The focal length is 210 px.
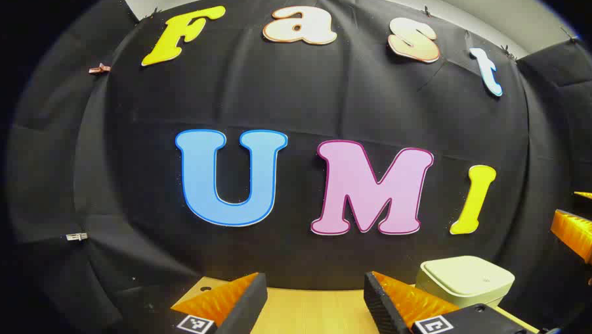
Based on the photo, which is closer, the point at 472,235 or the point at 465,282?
the point at 465,282

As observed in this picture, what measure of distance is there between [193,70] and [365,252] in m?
0.889

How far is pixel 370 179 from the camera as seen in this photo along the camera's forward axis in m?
0.566

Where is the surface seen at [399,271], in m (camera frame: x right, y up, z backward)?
(0.345, -0.398, -0.563)

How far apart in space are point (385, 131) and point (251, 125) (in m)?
0.386

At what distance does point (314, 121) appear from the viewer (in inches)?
22.45

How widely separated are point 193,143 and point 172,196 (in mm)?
200

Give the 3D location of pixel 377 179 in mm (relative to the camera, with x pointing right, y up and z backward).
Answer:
(231, -37, -566)

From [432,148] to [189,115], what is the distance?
2.500 feet

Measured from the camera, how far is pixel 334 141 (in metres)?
0.567

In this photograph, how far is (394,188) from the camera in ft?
1.850

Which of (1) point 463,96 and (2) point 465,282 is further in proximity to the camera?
(1) point 463,96

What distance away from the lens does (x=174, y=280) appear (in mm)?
616

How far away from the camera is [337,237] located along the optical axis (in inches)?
23.06

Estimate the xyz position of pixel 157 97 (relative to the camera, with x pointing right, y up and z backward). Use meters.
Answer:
(-0.493, 0.286, -0.588)

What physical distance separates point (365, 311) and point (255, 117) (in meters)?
0.778

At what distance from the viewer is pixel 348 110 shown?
569 millimetres

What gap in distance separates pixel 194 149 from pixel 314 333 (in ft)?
2.313

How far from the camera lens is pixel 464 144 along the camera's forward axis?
1.781 ft

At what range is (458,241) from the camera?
545 millimetres

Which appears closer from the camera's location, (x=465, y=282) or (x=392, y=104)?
(x=465, y=282)
